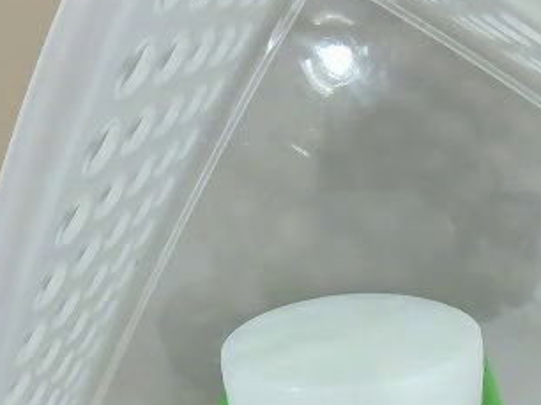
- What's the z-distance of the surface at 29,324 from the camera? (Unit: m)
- approximately 0.103m
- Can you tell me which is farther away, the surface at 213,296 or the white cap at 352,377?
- the surface at 213,296
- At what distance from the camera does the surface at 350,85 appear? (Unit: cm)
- approximately 13.4cm
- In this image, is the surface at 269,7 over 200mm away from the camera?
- no
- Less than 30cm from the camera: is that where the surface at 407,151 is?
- yes
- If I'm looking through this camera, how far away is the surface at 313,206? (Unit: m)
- approximately 0.145m
